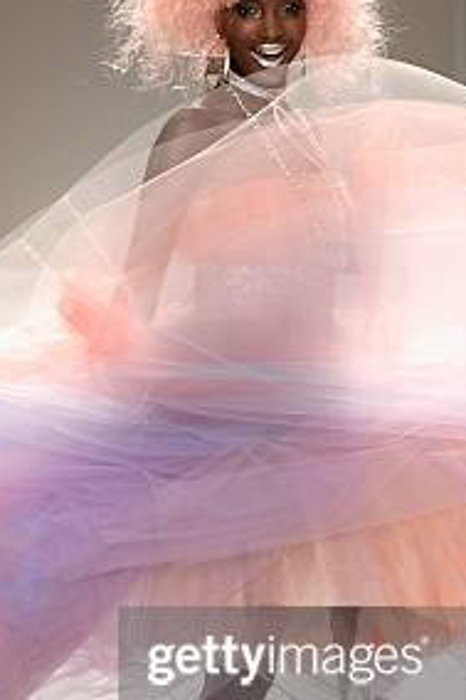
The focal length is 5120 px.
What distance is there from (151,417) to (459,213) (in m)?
0.43

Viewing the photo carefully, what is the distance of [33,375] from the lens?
4.87m

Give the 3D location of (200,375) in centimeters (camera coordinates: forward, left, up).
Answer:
(471, 3, -2)

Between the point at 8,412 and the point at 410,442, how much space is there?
0.39m

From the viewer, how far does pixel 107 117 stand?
56.0 ft

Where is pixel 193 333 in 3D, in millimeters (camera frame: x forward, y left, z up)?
(4759, 37, 15)

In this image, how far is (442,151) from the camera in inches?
197

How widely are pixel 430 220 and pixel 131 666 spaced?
1.78ft

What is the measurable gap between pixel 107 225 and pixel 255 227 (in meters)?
0.21

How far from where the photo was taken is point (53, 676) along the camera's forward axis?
477 centimetres

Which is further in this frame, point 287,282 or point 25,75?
point 25,75

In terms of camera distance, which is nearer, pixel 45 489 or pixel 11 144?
pixel 45 489

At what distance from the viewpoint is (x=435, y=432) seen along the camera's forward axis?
469 cm

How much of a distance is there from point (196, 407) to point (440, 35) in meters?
12.2

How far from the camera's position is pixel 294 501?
4.62 meters

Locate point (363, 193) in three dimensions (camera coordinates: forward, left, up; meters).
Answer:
(4.89, -0.12, 0.15)

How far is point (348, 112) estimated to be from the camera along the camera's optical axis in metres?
4.96

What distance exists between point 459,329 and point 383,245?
0.36 feet

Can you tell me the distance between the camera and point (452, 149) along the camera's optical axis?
5011 millimetres

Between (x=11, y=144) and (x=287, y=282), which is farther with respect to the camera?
(x=11, y=144)

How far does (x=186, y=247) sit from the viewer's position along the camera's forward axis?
4.87m
